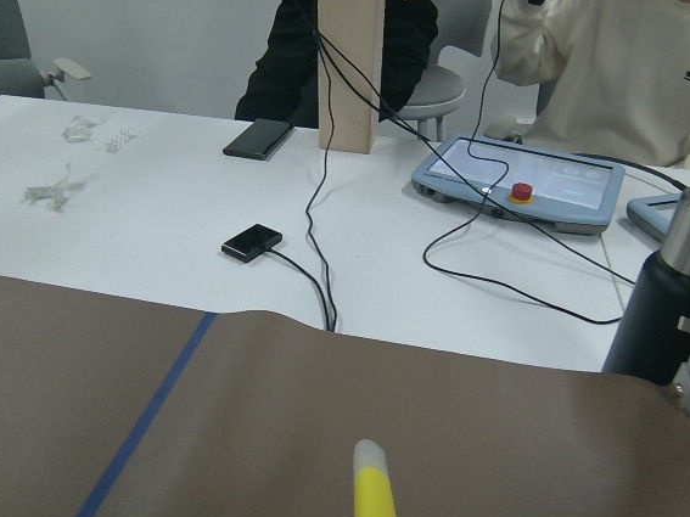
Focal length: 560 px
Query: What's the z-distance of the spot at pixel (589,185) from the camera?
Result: approximately 87.3cm
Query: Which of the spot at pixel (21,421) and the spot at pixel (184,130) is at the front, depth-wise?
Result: the spot at pixel (21,421)
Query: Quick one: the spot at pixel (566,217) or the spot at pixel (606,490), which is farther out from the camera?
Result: the spot at pixel (566,217)
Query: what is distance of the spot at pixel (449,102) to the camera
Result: approximately 142.3cm
